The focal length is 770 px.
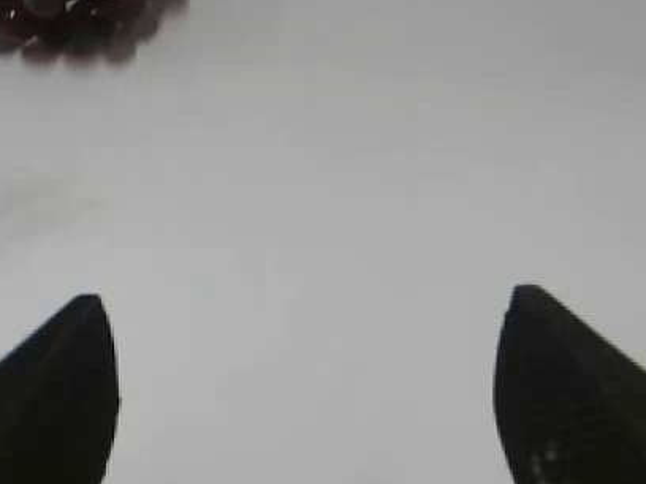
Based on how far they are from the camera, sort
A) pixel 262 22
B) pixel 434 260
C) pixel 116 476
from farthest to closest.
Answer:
pixel 262 22 > pixel 434 260 > pixel 116 476

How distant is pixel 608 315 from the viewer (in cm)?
33.8

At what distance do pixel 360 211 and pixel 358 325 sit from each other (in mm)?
54

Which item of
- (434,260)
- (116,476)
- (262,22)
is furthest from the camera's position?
(262,22)

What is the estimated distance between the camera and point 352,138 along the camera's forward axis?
1.209ft

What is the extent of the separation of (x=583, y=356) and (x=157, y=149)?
0.29 metres

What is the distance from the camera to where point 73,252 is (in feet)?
1.12

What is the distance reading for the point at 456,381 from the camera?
32.5cm

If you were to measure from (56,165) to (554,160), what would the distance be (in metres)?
0.23

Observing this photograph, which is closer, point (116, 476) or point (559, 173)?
point (116, 476)

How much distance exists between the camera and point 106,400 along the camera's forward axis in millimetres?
117

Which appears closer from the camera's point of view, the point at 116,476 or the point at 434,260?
the point at 116,476

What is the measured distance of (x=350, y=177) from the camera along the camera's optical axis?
360mm

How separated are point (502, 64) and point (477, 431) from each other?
183 mm

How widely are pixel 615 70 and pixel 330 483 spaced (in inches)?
9.65

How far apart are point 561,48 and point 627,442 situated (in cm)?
34.7

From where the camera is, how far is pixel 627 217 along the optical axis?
1.173ft

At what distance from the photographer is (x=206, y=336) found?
0.33 meters

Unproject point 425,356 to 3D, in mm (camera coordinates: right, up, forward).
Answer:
(43, -48, 328)

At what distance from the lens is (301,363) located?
0.33m

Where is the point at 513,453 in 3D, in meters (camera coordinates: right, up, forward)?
(0.028, -0.031, 0.118)

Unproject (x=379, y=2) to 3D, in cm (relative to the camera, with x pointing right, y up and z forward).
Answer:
(3.0, 12.6, 40.1)

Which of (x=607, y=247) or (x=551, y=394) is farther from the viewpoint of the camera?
(x=607, y=247)
